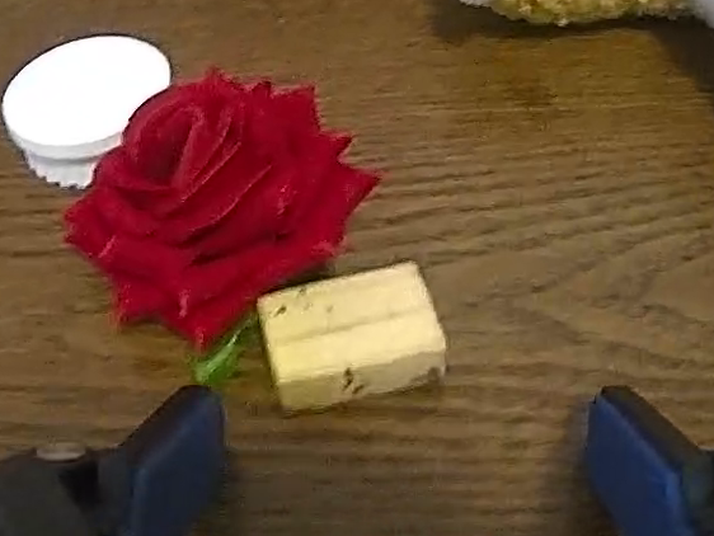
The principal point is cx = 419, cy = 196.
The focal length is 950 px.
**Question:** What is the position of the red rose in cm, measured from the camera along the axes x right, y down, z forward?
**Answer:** (-3.3, 0.3, 16.8)

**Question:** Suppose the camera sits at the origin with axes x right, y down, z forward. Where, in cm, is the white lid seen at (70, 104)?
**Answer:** (-7.7, -1.6, 20.7)

